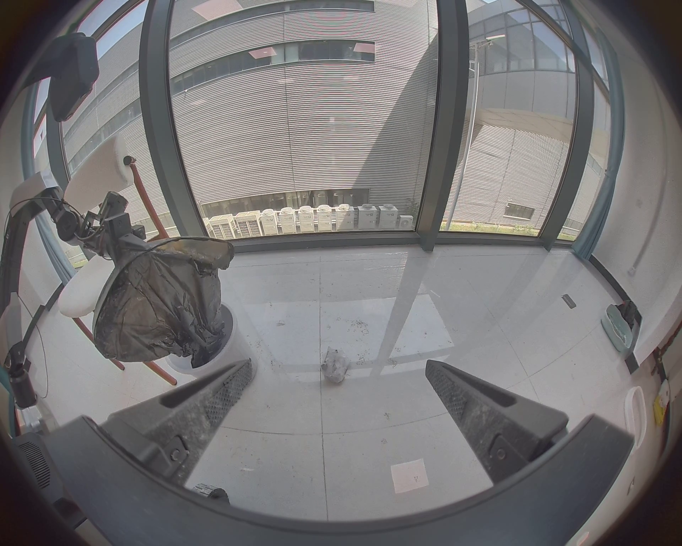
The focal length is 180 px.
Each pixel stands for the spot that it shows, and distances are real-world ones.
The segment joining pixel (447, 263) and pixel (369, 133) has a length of 85cm.
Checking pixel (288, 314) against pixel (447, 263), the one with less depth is pixel (288, 314).
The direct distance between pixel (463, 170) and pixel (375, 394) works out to 125cm.
